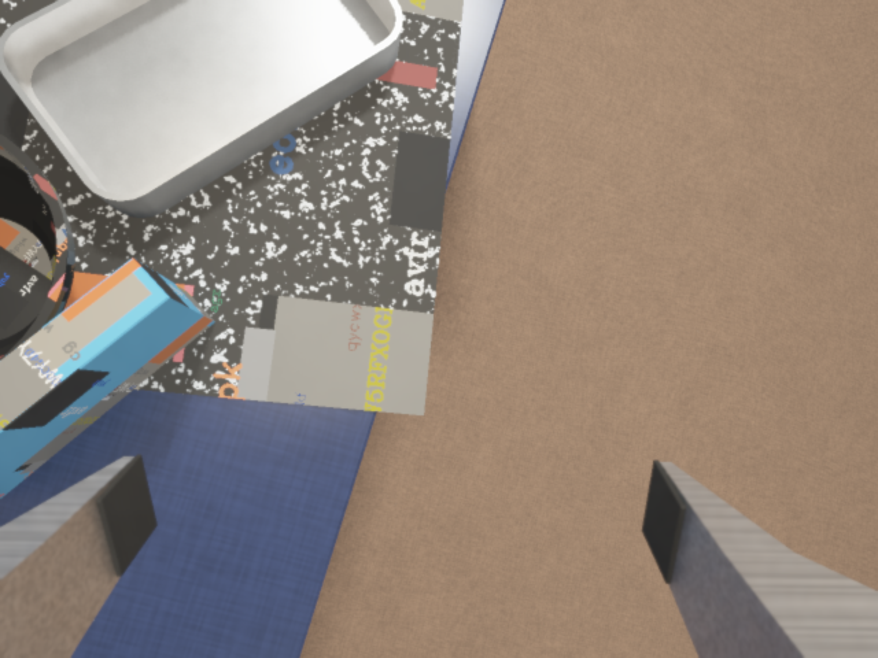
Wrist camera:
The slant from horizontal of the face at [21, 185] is 61 deg.
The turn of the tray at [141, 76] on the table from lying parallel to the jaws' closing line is 38 deg.
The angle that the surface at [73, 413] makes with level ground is 90 deg.
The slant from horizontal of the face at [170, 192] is 90 deg.
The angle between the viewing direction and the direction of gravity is 11 deg.
